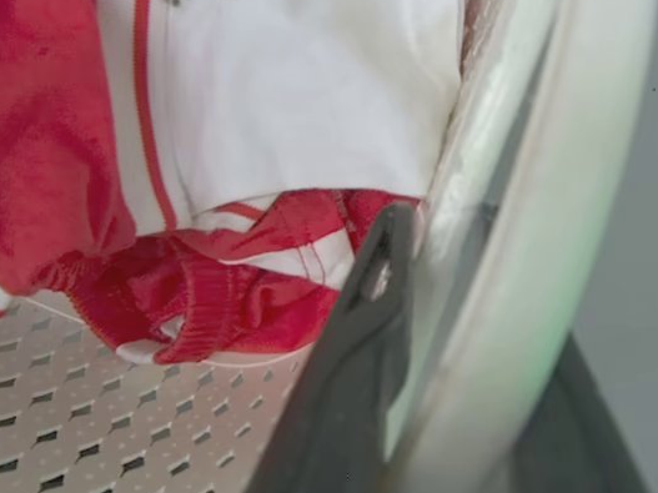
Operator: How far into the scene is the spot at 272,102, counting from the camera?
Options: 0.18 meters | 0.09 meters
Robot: 0.18 meters
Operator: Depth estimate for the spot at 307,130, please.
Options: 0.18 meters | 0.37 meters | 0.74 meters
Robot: 0.18 meters
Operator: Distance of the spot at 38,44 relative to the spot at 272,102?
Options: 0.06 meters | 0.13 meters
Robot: 0.06 meters
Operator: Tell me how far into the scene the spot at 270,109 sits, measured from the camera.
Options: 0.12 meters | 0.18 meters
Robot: 0.18 meters
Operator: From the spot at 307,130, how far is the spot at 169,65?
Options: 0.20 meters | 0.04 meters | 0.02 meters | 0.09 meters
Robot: 0.04 meters
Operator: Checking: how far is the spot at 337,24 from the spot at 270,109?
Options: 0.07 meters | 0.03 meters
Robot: 0.03 meters
